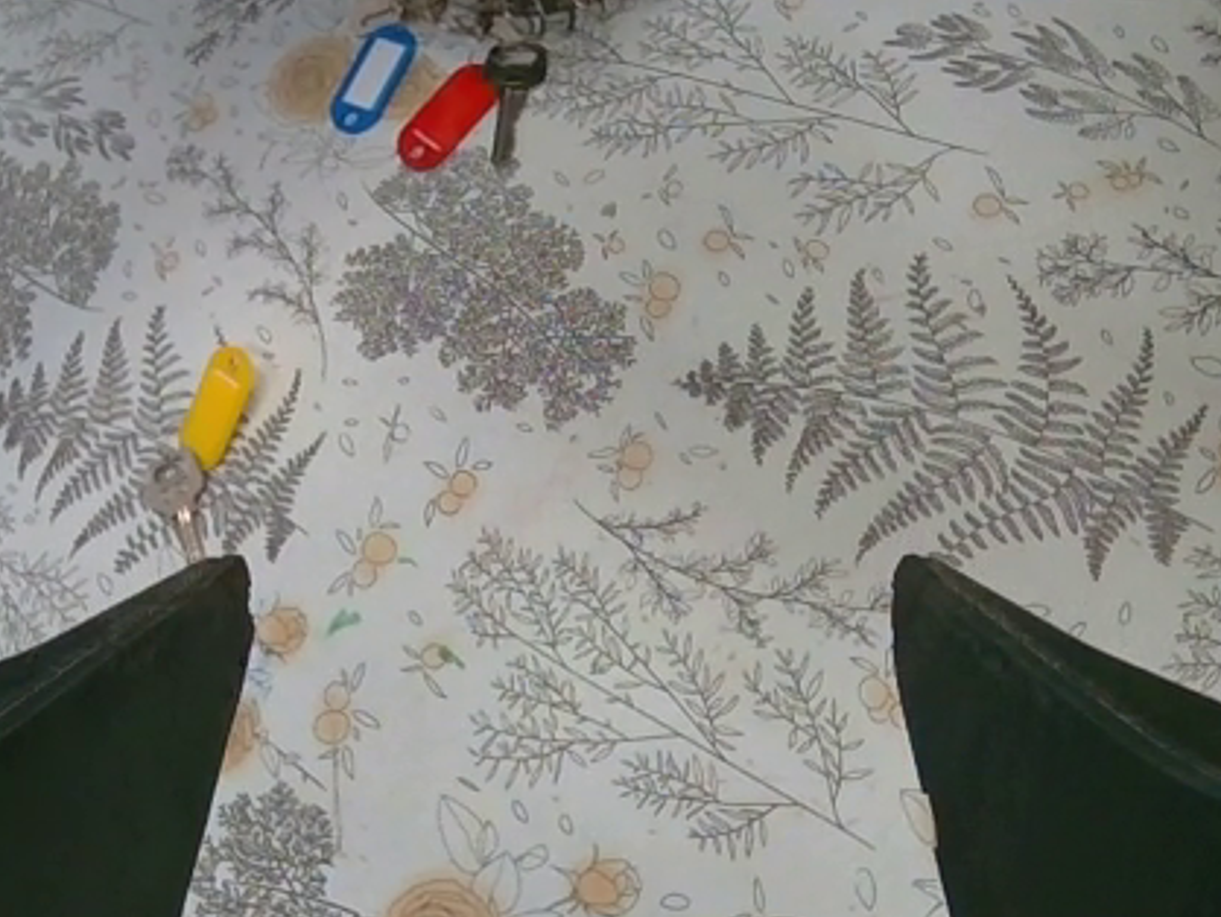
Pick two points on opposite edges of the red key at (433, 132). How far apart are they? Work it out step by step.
Real size ≈ 4.5 cm
Edge pixels: (406, 163), (484, 77)
Size in the image = √((484 − 406)² + (163 − 77)²) = 116 px
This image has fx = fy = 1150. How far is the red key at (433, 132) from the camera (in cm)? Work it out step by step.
Distance from the camera = focal length × real size / size in the image = 1150 × 4.5 / 116 = 44.6 cm
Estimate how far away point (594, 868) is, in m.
0.344
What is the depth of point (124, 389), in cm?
44.4
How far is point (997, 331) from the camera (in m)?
0.358
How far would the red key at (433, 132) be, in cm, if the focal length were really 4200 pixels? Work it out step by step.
Distance from the camera = focal length × real size / size in the image = 4200 × 4.5 / 116 = 162.9 cm
